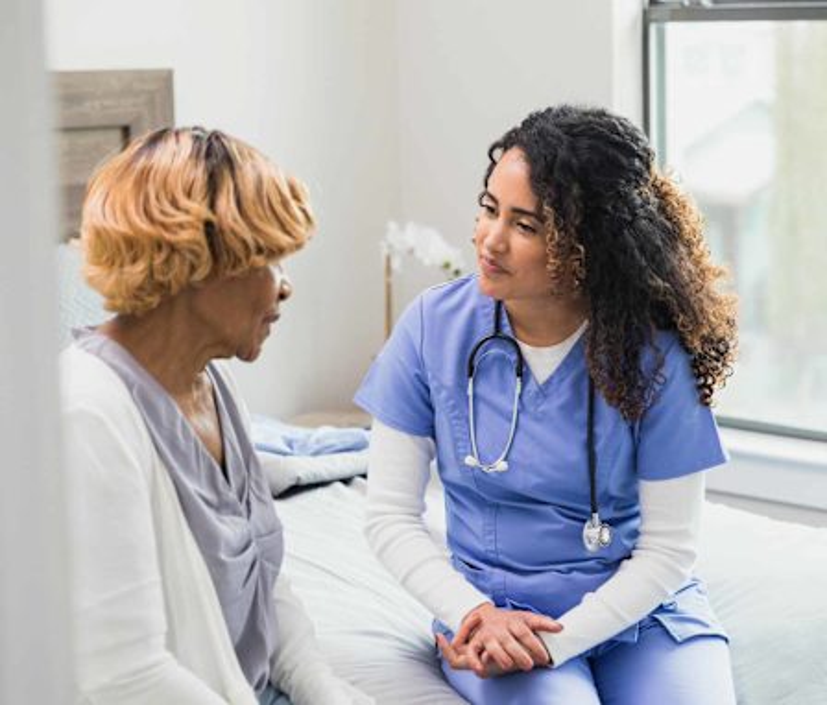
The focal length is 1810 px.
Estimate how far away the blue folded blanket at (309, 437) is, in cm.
309.0
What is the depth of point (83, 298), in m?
2.821
